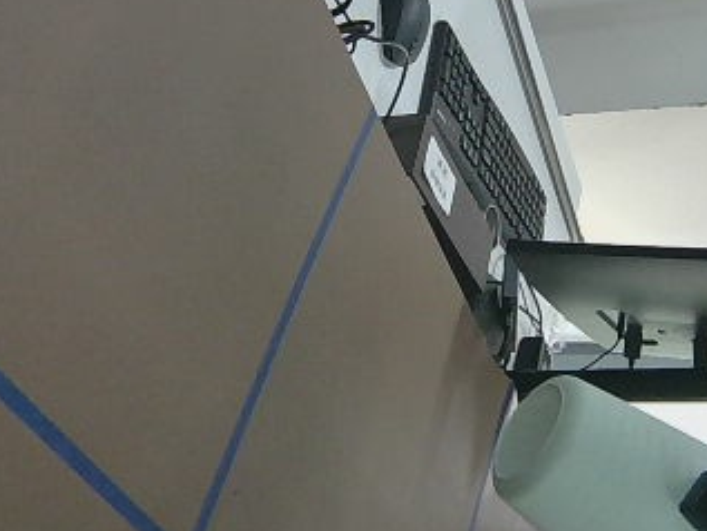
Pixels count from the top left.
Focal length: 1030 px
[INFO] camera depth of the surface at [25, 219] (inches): 20.3
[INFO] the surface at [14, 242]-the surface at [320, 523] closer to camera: surface at [14, 242]
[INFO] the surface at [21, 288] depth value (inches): 20.2
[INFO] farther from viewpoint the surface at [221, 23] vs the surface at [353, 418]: surface at [353, 418]
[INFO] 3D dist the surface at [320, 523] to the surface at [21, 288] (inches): 13.1
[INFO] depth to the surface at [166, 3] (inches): 24.1
